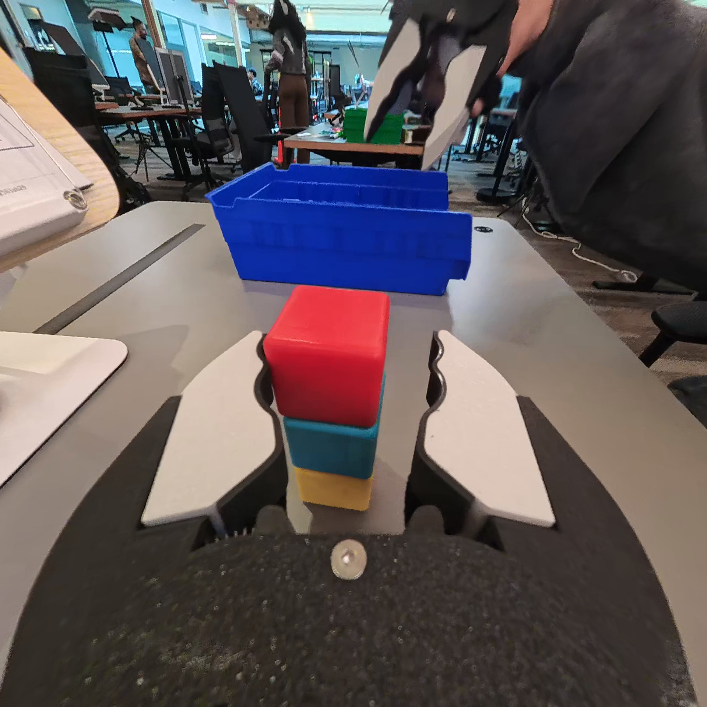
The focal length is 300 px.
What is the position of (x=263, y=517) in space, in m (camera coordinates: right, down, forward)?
(-0.018, 0.032, 0.058)

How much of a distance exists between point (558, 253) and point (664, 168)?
97.45 inches

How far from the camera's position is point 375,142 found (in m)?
1.45

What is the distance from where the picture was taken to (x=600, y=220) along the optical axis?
0.34 meters

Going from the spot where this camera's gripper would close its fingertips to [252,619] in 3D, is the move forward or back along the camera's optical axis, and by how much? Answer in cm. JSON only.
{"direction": "back", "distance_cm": 10.1}

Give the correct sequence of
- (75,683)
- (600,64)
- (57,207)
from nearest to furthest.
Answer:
(75,683) < (57,207) < (600,64)

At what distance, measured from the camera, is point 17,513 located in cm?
17.2

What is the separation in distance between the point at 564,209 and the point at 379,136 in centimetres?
140.7

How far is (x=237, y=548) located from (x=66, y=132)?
32.8 cm

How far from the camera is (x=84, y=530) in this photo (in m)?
0.06

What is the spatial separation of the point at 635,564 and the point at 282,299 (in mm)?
350

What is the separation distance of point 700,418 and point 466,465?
1.509ft

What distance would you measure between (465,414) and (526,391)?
0.682 feet

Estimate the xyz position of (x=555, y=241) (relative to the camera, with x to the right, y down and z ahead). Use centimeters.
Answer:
(171.0, -94.9, 251.2)

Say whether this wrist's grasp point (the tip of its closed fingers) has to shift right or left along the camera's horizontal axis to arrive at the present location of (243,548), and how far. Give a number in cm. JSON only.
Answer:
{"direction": "left", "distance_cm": 1.7}

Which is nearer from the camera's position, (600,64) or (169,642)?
(169,642)

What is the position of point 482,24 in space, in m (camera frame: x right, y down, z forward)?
(0.102, -0.260, 0.235)

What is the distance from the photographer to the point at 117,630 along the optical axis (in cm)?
4.2

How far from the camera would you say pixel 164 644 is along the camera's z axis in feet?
0.13

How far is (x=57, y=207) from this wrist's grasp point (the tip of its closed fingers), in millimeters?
195

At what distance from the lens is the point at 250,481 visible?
6.5cm

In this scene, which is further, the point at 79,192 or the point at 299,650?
the point at 79,192

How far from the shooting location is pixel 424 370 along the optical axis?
270mm

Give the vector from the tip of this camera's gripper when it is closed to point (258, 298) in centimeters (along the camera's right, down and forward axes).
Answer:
(-11.3, -5.7, 21.3)

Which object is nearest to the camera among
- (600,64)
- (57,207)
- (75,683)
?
(75,683)

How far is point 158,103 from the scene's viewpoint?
10.516ft
